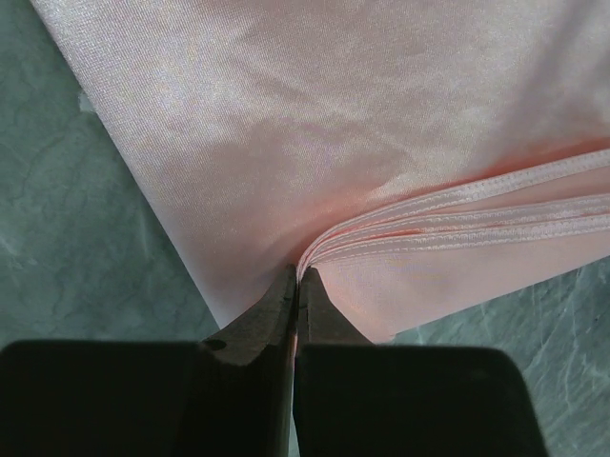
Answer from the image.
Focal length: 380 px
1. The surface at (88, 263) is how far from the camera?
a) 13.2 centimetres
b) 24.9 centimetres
a)
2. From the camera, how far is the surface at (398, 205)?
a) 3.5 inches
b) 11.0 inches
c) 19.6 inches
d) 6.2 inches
d)
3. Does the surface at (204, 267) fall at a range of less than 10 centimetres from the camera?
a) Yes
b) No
b)
